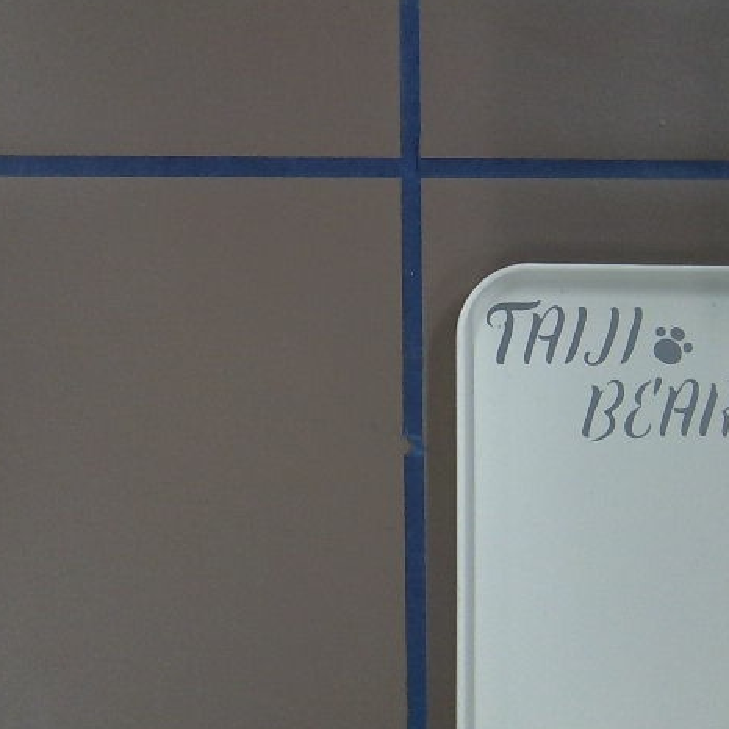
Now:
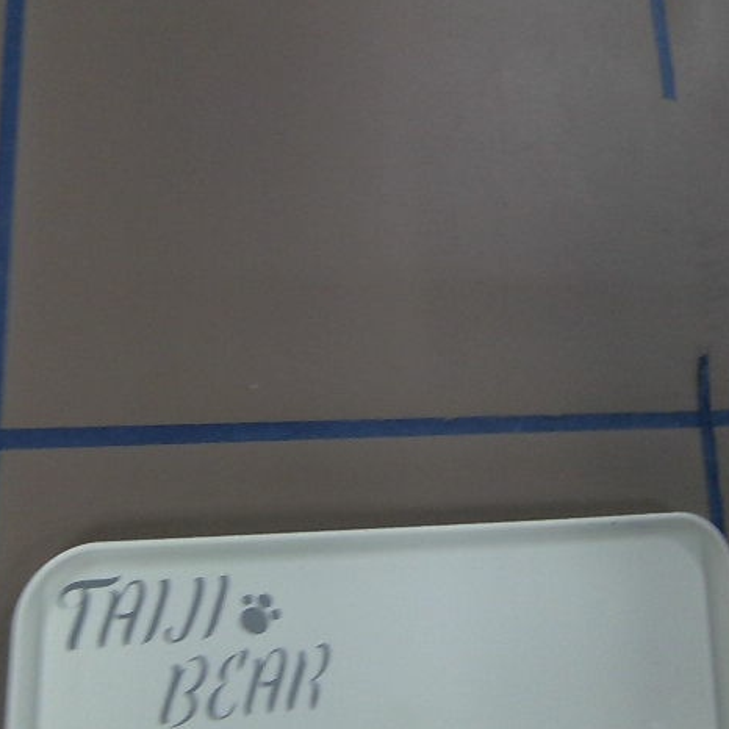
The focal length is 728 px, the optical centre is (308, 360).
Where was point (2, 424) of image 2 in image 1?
[421, 154]
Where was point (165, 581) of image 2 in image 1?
[582, 308]
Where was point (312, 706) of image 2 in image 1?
[723, 434]
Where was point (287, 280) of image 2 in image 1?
[698, 8]
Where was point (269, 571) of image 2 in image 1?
[681, 306]
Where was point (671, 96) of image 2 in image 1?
out of view
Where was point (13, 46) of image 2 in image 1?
out of view
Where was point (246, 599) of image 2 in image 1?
[659, 331]
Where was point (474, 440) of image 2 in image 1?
out of view
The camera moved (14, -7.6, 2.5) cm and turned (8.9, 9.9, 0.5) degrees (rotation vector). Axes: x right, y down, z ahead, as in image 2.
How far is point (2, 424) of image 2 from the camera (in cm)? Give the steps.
Same point in image 1: (421, 154)
Lens distortion: small
With the camera's turn undone = (421, 154) rotated by (-8.9, -9.9, -0.5) degrees = (291, 273)
Shift in x = 291 - 2 = 289 px
Pixels from centre = 291 - 308 = -17 px
Depth = (focal length * move right - pixels from centre * move ahead) / shift = (728 * 14 - (-17) * 2.5) / 289 = (10192 - (-42.5)) / 289 = 10234.5 / 289 = 35.4 cm
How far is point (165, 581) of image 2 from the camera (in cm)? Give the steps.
Same point in image 1: (582, 308)
Lens distortion: small
With the camera's turn undone = (582, 308) rotated by (-8.9, -9.9, -0.5) degrees = (446, 420)
Shift in x = 446 - 165 = 281 px
Pixels from centre = 446 - 308 = 138 px
Depth = (focal length * move right - pixels from centre * move ahead) / shift = (728 * 14 - 138 * 2.5) / 281 = (10192 - 345) / 281 = 9847 / 281 = 35.0 cm
